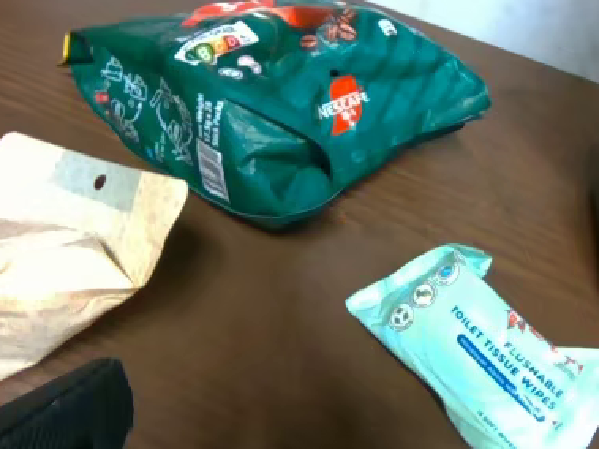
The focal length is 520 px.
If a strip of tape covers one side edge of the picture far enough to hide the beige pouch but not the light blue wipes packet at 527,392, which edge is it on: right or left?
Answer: left
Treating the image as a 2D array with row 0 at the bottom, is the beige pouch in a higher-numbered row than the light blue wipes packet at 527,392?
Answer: yes
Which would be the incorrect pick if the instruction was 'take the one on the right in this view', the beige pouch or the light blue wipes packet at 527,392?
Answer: the beige pouch
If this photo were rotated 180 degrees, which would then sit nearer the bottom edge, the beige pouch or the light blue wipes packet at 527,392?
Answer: the beige pouch
